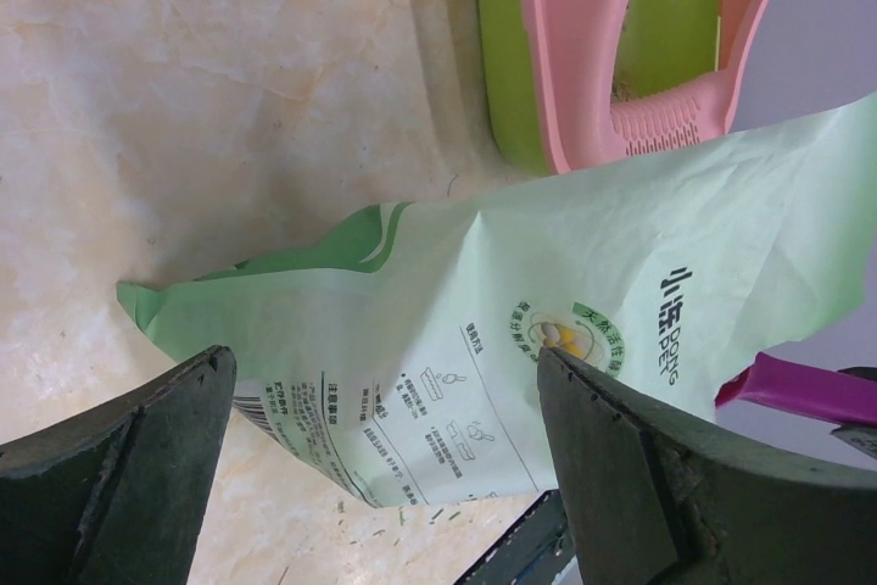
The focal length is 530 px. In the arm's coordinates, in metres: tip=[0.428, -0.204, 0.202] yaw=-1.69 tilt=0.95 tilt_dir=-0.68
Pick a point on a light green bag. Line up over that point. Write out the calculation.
Light green bag: at (665, 261)
Spot straight below the gripper: (225, 309)
Error right in the image ~ 0.098 m
Error up in the image ~ 0.027 m
Image right, in the arm's axes = (cos(yaw), sin(yaw)) = (cos(-1.69), sin(-1.69)) = (-0.119, -0.993)
Image up, in the arm's axes = (-sin(yaw), cos(yaw)) = (0.993, -0.119)
Move = error right * image right + error up * image up = 0.098 * (-0.119, -0.993) + 0.027 * (0.993, -0.119) = (0.015, -0.101) m
Target = tip + move = (0.428, -0.204) + (0.015, -0.101) = (0.443, -0.305) m
Length of the move = sqrt(0.015**2 + (-0.101)**2) = 0.102 m
Lined up before moving (within 0.02 m)? 0.102 >= 0.02, so no
